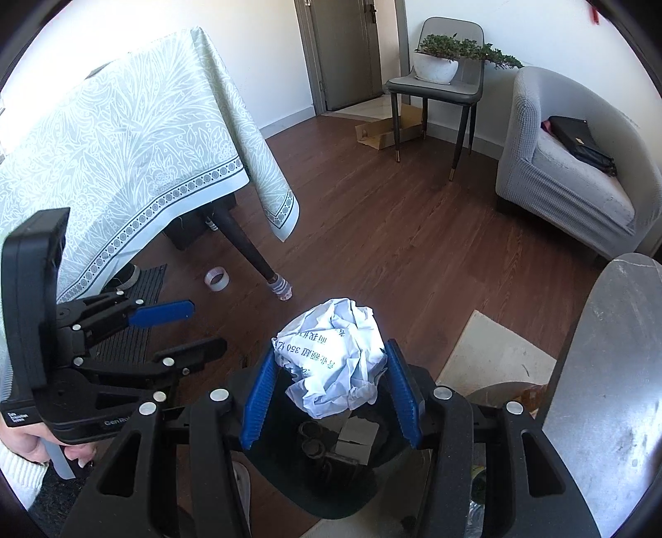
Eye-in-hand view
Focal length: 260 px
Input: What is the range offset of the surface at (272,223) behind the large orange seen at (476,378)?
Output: no large orange in this image
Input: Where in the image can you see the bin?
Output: (290,484)
